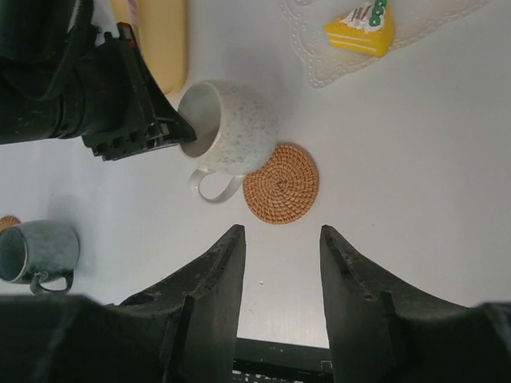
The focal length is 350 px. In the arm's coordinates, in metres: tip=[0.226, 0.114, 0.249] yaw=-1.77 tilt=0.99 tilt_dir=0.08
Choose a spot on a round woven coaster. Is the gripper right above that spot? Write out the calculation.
Round woven coaster: at (282, 185)
Spot straight below the gripper: (372, 215)
Error right in the picture ≈ -0.106 m
Error up in the picture ≈ 0.036 m
Picture right, in the arm's axes = (cos(yaw), sin(yaw)) = (cos(-1.77), sin(-1.77)) = (-0.198, -0.980)
Picture up, in the arm's axes = (-sin(yaw), cos(yaw)) = (0.980, -0.198)
Move = error right · picture right + error up · picture up = -0.106 · (-0.198, -0.980) + 0.036 · (0.980, -0.198) = (0.056, 0.097) m
Goal = tip + move = (0.226, 0.114) + (0.056, 0.097) = (0.282, 0.211) m
Distance to move = √(0.056² + 0.097²) = 0.112 m
Lined up (within 0.02 m)? 0.112 ≥ 0.02, so no
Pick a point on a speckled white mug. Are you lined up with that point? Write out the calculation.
Speckled white mug: at (225, 109)
Spot straight below the gripper: (372, 215)
Error right in the picture ≈ -0.111 m
Error up in the picture ≈ 0.098 m
Picture right, in the arm's axes = (cos(yaw), sin(yaw)) = (cos(-1.77), sin(-1.77)) = (-0.198, -0.980)
Picture up, in the arm's axes = (-sin(yaw), cos(yaw)) = (0.980, -0.198)
Move = error right · picture right + error up · picture up = -0.111 · (-0.198, -0.980) + 0.098 · (0.980, -0.198) = (0.118, 0.089) m
Goal = tip + move = (0.226, 0.114) + (0.118, 0.089) = (0.344, 0.203) m
Distance to move = √(0.118² + 0.089²) = 0.148 m
Lined up (within 0.02 m)? 0.148 ≥ 0.02, so no
